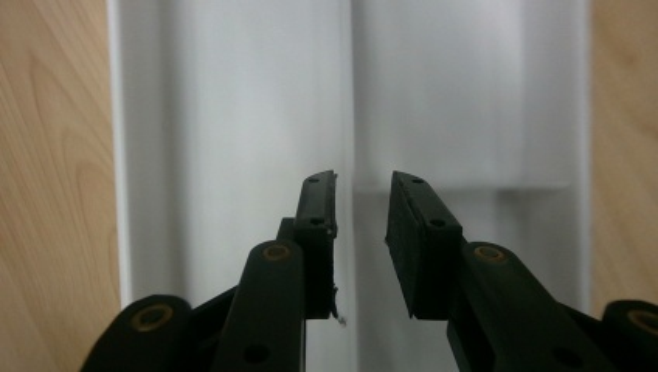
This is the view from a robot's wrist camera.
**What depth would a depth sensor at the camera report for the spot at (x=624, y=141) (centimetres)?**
14.2 cm.

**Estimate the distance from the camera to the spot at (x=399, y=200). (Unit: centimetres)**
9.4 cm.

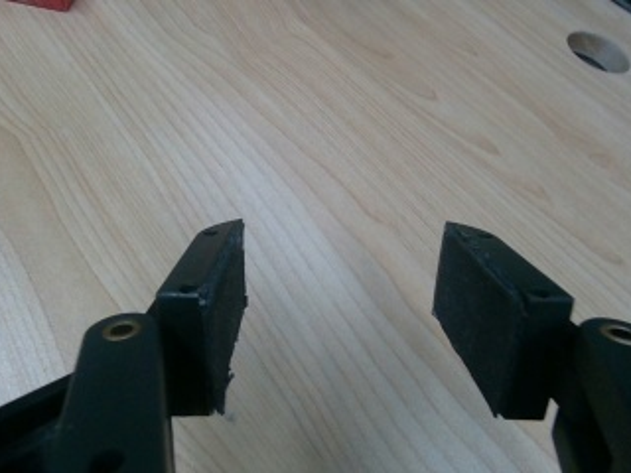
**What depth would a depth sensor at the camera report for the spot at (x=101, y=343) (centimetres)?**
6.3 cm.

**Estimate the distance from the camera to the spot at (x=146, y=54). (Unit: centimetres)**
23.5 cm.

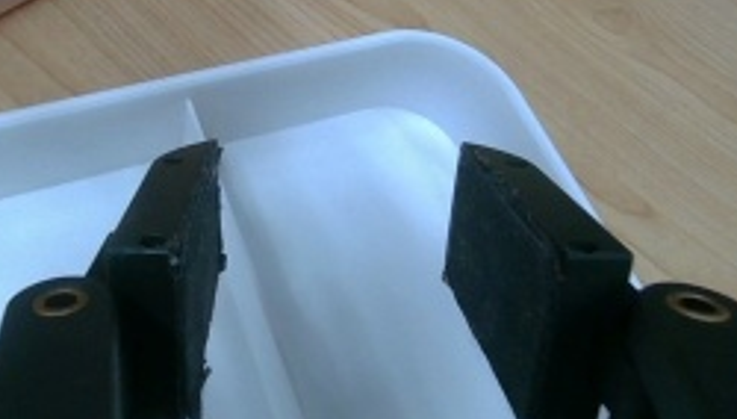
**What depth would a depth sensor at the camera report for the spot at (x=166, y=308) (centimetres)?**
7.3 cm.

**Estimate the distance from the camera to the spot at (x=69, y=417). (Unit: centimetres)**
5.2 cm.

